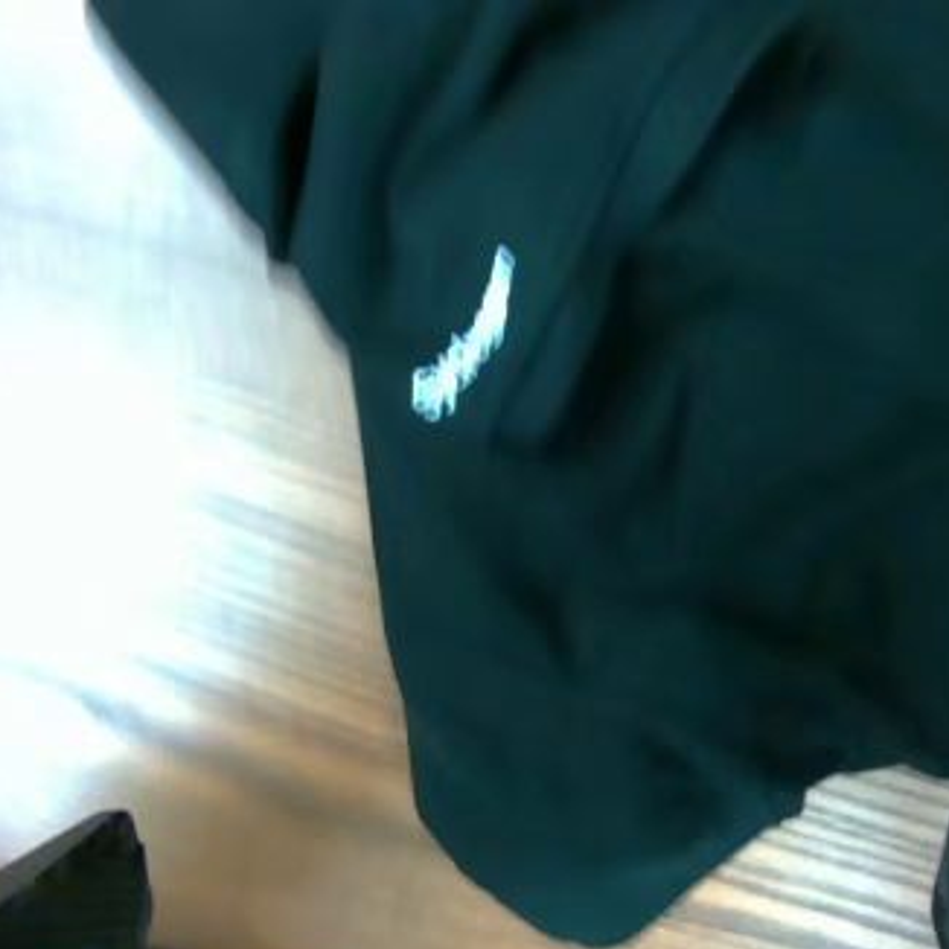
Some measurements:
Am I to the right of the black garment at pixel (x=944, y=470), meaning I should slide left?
No.
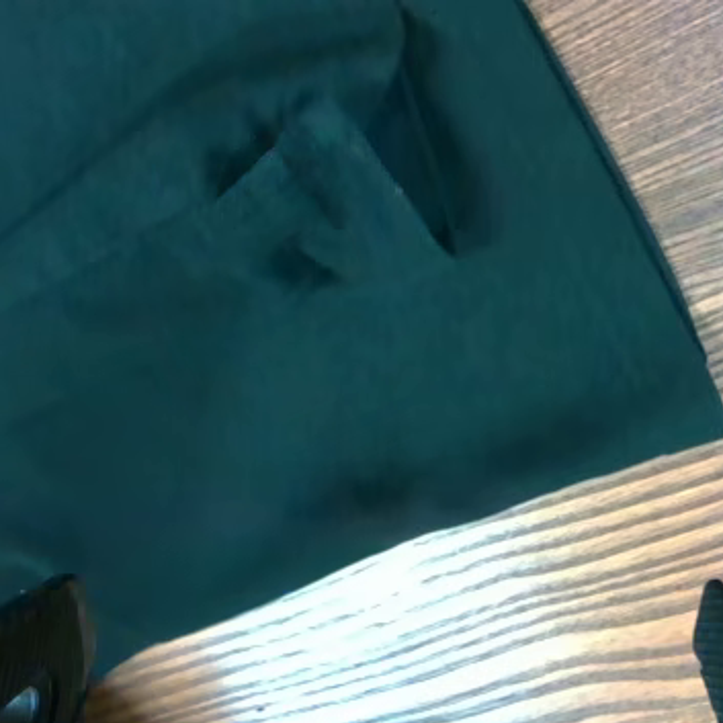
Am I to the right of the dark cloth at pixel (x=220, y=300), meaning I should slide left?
Yes.
